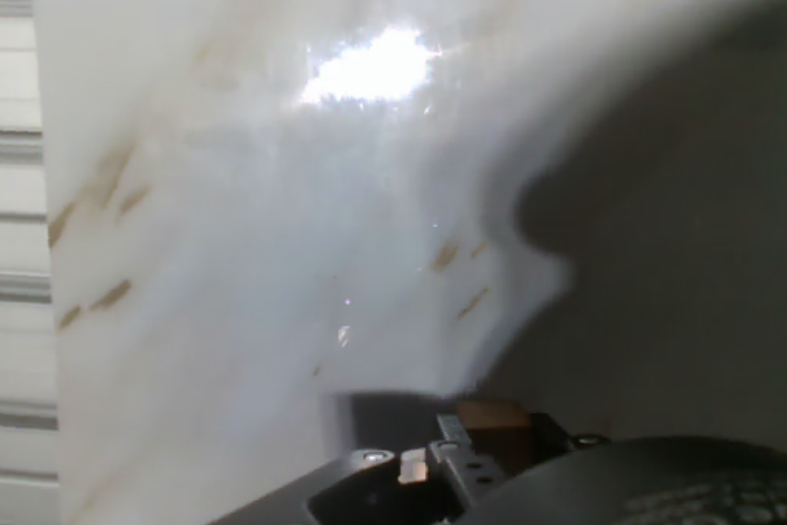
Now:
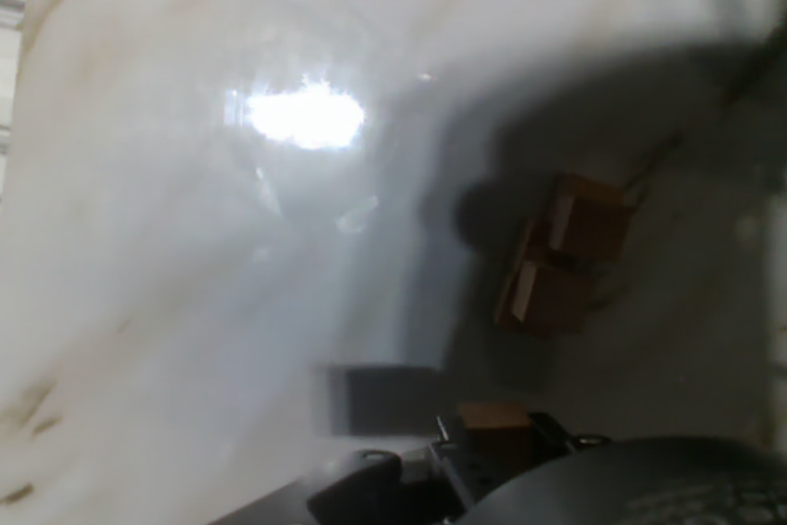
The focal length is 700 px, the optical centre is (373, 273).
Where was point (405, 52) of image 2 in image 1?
out of view
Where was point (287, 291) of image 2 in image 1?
out of view
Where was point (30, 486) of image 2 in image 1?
[126, 284]
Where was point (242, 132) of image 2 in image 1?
out of view
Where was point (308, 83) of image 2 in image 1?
out of view
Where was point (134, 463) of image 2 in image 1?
[245, 236]
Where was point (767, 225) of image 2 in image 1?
out of view
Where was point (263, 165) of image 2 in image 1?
out of view
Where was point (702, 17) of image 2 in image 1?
out of view
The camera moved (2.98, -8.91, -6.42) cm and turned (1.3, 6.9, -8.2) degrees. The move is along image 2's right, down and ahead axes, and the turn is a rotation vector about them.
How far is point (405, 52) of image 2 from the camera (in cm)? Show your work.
In image 1: out of view, so can't triangulate
Depth: about 25.7 cm
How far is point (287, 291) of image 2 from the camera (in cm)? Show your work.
In image 1: out of view, so can't triangulate
Depth: about 26.9 cm
